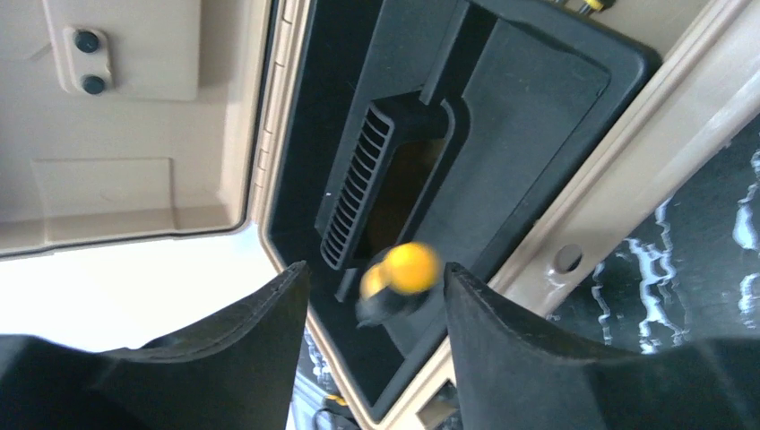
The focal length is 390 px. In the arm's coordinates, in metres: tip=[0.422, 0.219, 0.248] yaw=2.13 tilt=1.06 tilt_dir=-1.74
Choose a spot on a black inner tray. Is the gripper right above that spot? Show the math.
Black inner tray: pixel (534, 76)
Where the gripper would land: (471, 241)
Gap right in the image ≈ -0.002 m
Gap up in the image ≈ 0.077 m
Image right, in the arm's axes = (cos(yaw), sin(yaw)) = (cos(2.13), sin(2.13)) = (-0.531, 0.848)
Image up, in the arm's axes = (-sin(yaw), cos(yaw)) = (-0.848, -0.531)
Move = gap right × image right + gap up × image up = -0.002 × (-0.531, 0.848) + 0.077 × (-0.848, -0.531) = (-0.064, -0.043) m
New position = tip + move = (0.422, 0.219) + (-0.064, -0.043) = (0.358, 0.176) m
Distance to move = √((-0.064)² + (-0.043)²) = 0.077 m
Lined up (within 0.02 m)? 0.077 ≥ 0.02, so no
